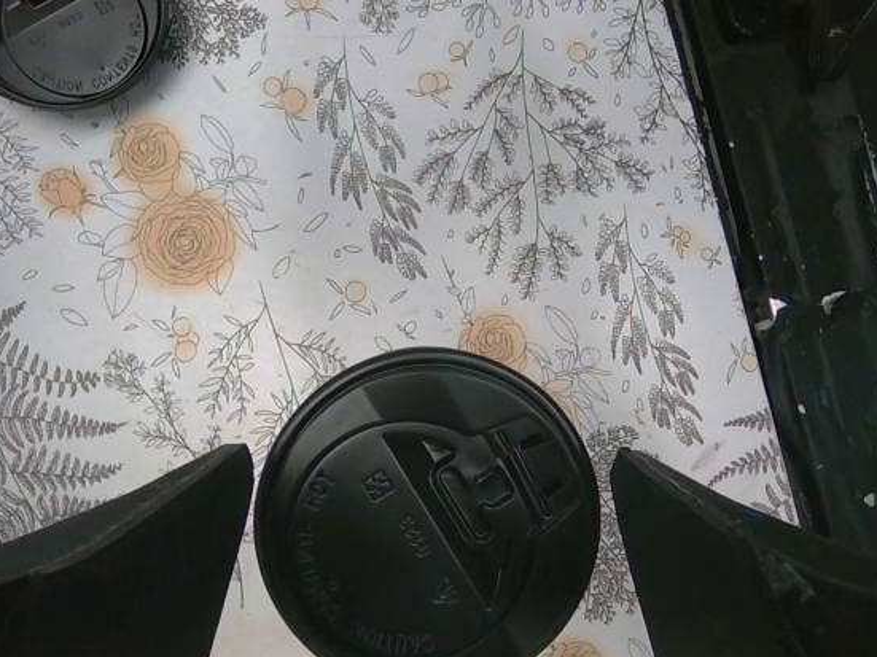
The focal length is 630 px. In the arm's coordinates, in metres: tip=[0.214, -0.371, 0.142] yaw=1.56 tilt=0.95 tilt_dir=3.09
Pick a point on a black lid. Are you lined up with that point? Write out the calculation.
Black lid: at (427, 500)
Going straight down, the gripper lands at: (432, 462)
Error right in the image ≈ -0.001 m
Error up in the image ≈ -0.009 m
Image right, in the arm's axes = (cos(yaw), sin(yaw)) = (cos(1.56), sin(1.56)) = (0.011, 1.000)
Image up, in the arm's axes = (-sin(yaw), cos(yaw)) = (-1.000, 0.011)
Move = error right × image right + error up × image up = -0.001 × (0.011, 1.000) + (-0.009) × (-1.000, 0.011) = (0.009, -0.001) m
New position = tip + move = (0.214, -0.371) + (0.009, -0.001) = (0.223, -0.372) m
Distance to move = √(0.009² + (-0.001)²) = 0.009 m
Lined up (within 0.02 m)? 0.009 < 0.02, so yes
